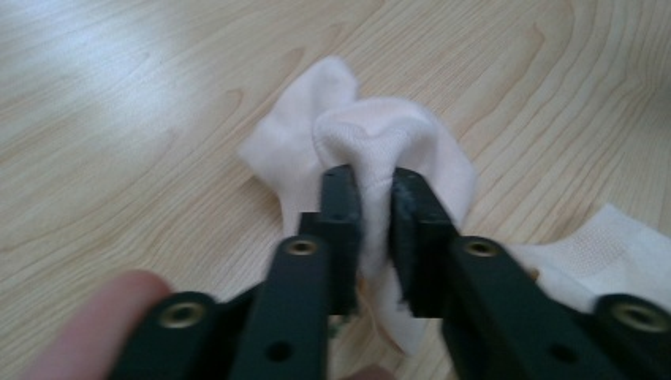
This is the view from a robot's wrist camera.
distance camera to the point at (489, 227):
15 centimetres.
camera-to-point at (345, 209) distance:
8 centimetres.
closer one (the point at (124, 353), the point at (358, 239)):
The point at (124, 353).
the point at (238, 186) range from camera:
16 centimetres.
